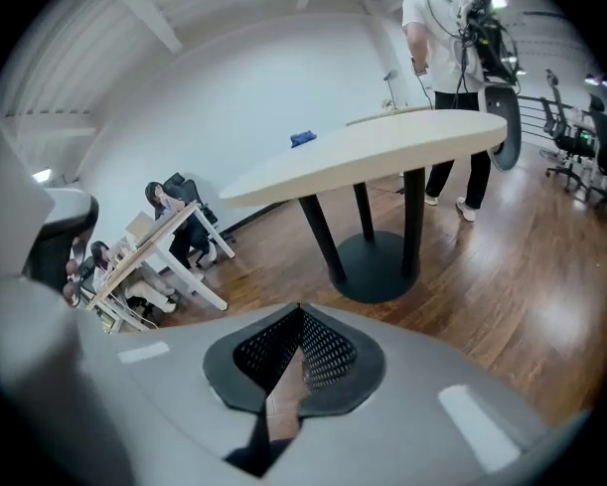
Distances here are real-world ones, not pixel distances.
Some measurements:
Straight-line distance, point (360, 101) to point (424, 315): 252 cm.
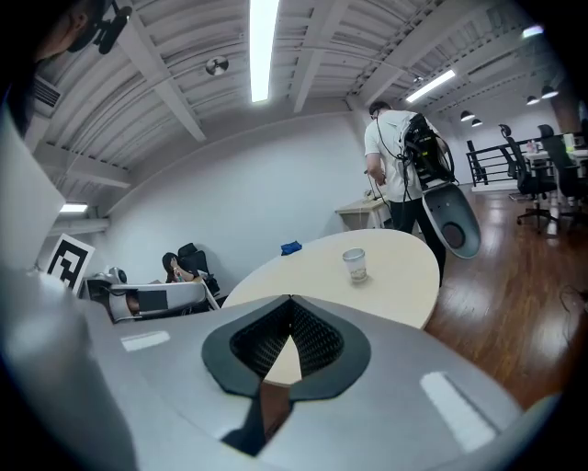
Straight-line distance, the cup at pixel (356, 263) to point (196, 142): 265 cm.
